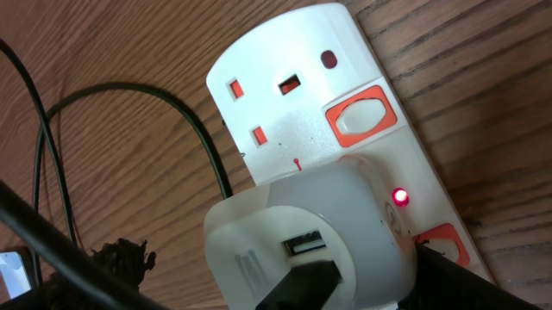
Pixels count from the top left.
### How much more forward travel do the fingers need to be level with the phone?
15.6 centimeters.

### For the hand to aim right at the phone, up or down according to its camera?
Down.

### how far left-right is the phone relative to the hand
Left 28.9 centimeters.

